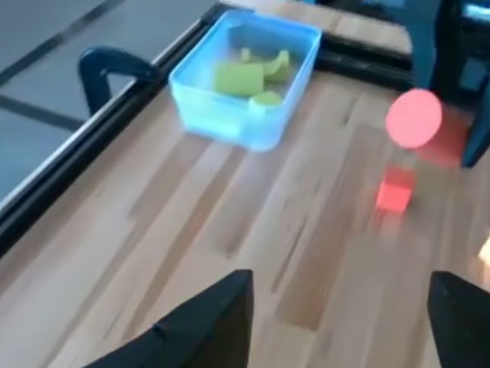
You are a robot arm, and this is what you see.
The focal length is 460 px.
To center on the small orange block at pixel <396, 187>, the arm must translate right.
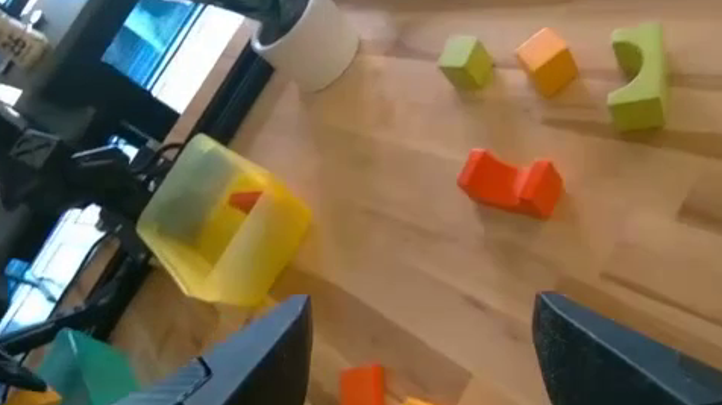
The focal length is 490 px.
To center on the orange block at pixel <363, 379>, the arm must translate left.
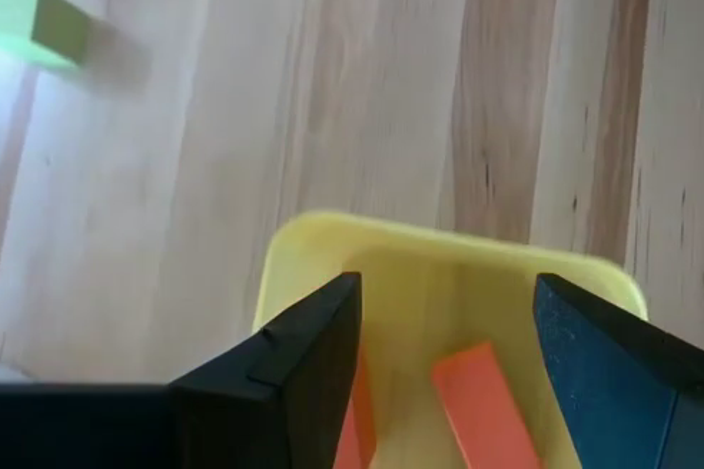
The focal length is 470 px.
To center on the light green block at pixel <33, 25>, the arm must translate left.
